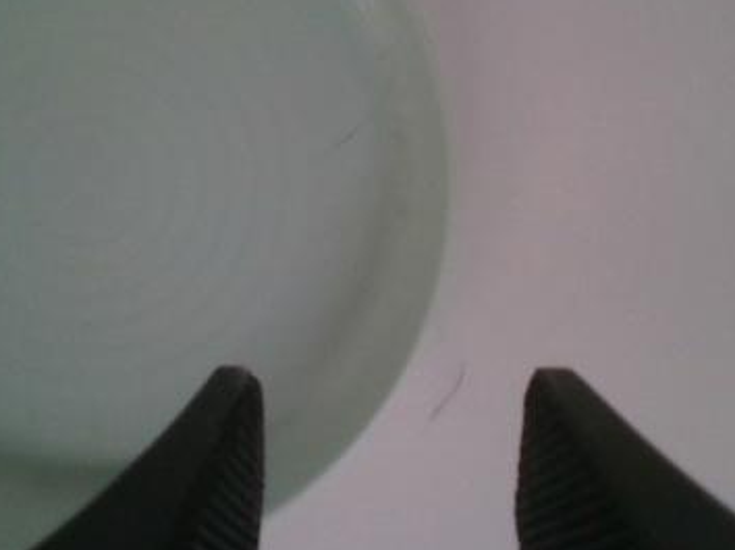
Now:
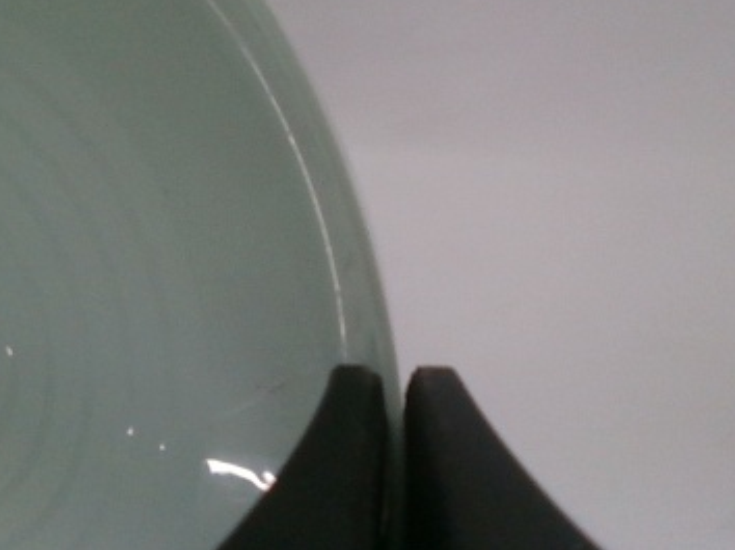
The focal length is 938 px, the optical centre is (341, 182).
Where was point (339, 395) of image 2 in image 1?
on the gripper
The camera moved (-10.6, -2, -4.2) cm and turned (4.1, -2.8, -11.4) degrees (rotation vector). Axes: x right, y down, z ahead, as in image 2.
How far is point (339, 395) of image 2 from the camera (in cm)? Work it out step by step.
In image 1: it moves with the camera, so can't triangulate
Estimated depth ≈ 10.7 cm
